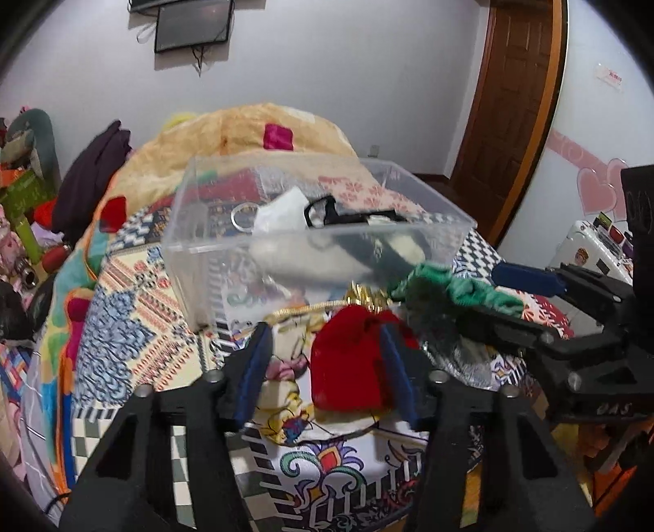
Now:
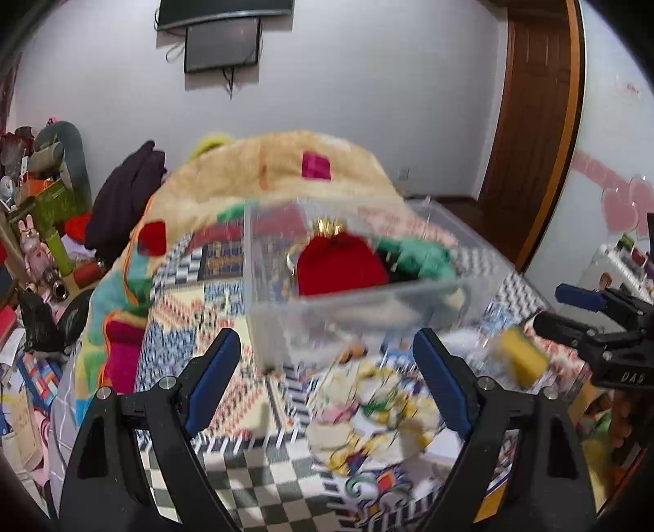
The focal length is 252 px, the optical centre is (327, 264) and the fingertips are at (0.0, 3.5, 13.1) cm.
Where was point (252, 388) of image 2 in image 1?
[183, 347]
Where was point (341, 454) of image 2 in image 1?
[278, 417]
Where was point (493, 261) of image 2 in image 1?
[454, 217]
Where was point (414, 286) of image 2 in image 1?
[356, 228]
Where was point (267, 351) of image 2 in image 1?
[198, 307]
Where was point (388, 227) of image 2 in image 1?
[350, 194]
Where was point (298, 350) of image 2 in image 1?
[234, 307]
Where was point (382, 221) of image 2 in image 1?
[343, 188]
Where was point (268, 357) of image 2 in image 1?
[200, 315]
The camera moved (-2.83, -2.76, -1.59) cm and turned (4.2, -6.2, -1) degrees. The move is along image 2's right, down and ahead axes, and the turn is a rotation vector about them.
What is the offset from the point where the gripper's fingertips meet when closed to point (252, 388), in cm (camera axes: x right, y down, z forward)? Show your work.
Same point in image 1: (183, 347)
Lens distortion: too large to triangulate
Depth by eye ≈ 17.2 cm
Right of the camera ≈ -5.8 cm
Down from the camera ≈ 9.6 cm
Offset = (right, down, depth) - fingertips = (-5.8, 9.6, 17.2) - (0.0, 3.5, 13.1) = (-5.8, 6.1, 4.1) cm
Would closing now pinch that exact spot? no
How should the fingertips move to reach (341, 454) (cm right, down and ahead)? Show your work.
Same point in image 1: (278, 417)
Lens distortion: too large to triangulate
Depth by eye ≈ 13.0 cm
Right of the camera ≈ 0.9 cm
Down from the camera ≈ 12.4 cm
Offset = (right, down, depth) - fingertips = (0.9, 12.4, 13.0) - (0.0, 3.5, 13.1) = (0.9, 8.9, -0.1) cm
Would closing now pinch that exact spot? no
